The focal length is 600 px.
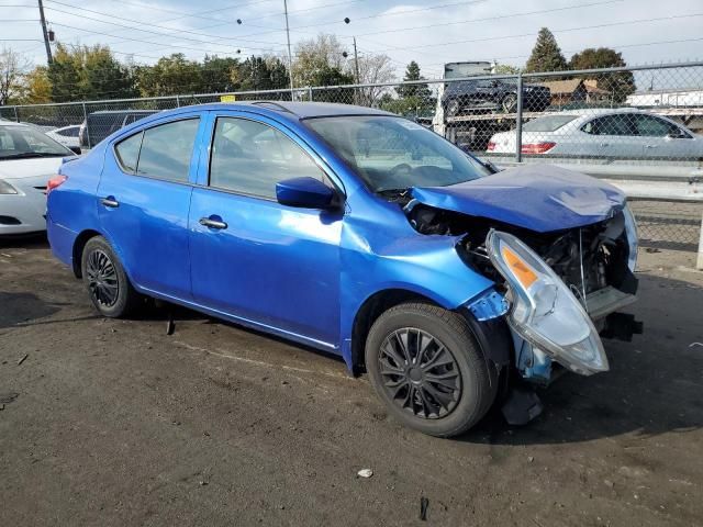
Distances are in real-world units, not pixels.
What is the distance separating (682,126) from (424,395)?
30.1ft

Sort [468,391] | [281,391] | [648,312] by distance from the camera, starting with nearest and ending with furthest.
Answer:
[468,391]
[281,391]
[648,312]

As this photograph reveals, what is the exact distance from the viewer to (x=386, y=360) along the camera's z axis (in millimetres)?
3270

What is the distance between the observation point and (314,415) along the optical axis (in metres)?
3.45

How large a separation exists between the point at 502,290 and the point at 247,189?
179cm

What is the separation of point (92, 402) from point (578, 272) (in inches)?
116

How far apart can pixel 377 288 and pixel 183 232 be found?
5.22 ft

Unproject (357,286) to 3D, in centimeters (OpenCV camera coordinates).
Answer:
(3, 12, 327)

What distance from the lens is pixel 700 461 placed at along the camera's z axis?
2.92 m

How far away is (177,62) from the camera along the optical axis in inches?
2445

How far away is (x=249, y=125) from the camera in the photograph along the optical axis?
3.95 m

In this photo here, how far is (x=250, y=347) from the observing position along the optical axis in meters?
4.43

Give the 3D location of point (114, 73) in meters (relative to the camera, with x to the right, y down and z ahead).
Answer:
(-21.55, -17.35, 54.72)

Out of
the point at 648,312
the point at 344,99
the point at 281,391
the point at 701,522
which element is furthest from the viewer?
the point at 344,99

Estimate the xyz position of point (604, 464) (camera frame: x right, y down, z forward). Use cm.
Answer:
(123, 98, 292)

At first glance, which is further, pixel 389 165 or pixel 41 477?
pixel 389 165

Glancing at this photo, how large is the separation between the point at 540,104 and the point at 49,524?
925 cm

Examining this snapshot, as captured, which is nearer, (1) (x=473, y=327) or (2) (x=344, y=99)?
(1) (x=473, y=327)

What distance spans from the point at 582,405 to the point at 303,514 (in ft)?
5.90

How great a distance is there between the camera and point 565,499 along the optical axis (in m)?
2.67

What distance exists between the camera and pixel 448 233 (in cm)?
319

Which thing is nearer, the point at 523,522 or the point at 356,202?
the point at 523,522

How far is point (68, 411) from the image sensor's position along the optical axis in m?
3.54
